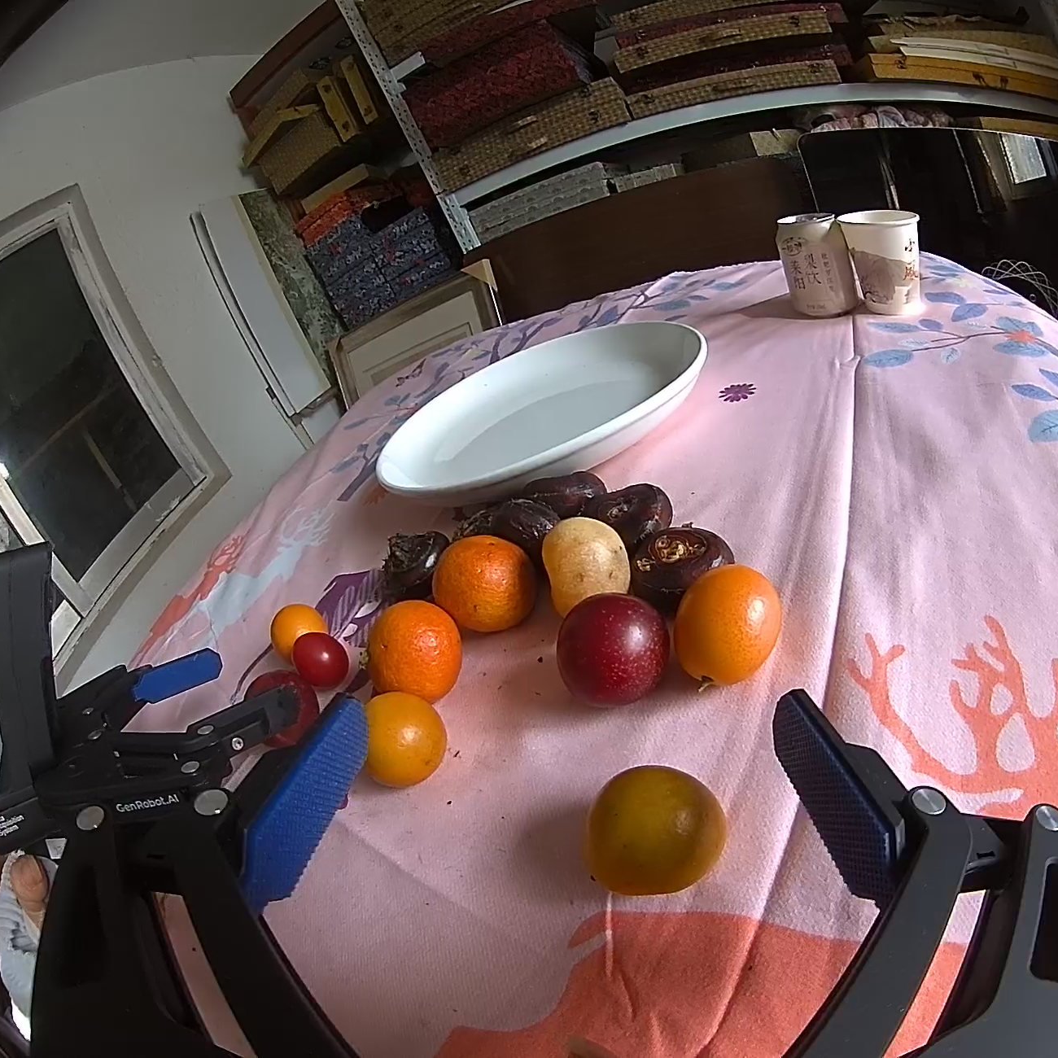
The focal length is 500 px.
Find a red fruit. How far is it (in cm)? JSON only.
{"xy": [612, 644], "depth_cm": 15.6}
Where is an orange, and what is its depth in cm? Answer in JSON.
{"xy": [413, 648], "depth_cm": 18.7}
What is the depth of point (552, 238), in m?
1.107
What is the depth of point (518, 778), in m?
0.162
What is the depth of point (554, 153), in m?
0.956
